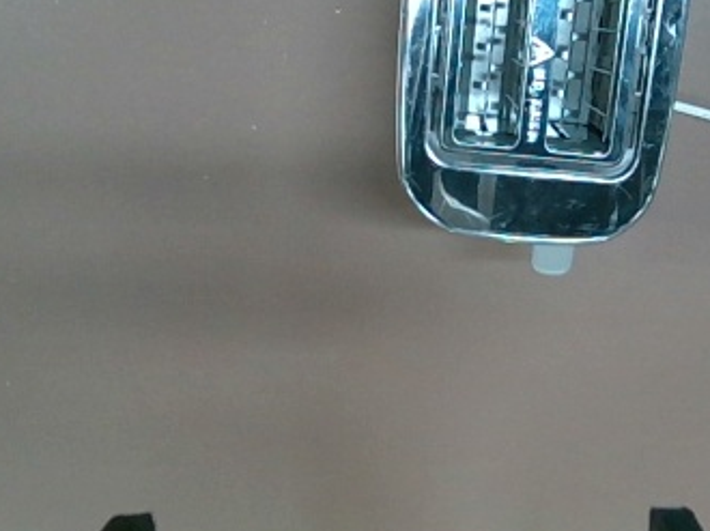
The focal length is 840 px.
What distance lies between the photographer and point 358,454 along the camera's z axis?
72.3 cm

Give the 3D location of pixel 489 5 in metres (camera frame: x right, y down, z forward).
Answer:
(0.082, -0.159, 0.494)

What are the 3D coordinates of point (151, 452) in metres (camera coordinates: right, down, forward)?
(-0.171, 0.159, 0.747)

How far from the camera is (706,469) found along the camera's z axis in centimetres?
68.7

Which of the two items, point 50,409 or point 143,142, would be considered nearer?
point 143,142

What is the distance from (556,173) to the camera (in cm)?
45.4

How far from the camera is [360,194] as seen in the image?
658 mm

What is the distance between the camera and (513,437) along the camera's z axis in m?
0.70

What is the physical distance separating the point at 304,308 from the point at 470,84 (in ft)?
0.94

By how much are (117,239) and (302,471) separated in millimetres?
249

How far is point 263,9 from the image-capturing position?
0.63m

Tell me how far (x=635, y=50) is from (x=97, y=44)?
1.356ft

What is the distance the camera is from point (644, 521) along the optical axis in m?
0.71

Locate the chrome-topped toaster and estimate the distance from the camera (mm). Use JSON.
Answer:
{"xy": [545, 48], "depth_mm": 440}

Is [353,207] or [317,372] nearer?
[353,207]

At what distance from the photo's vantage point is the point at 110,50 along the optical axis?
0.65 metres

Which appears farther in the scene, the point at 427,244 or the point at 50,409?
the point at 50,409

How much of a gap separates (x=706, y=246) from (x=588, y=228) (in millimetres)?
225
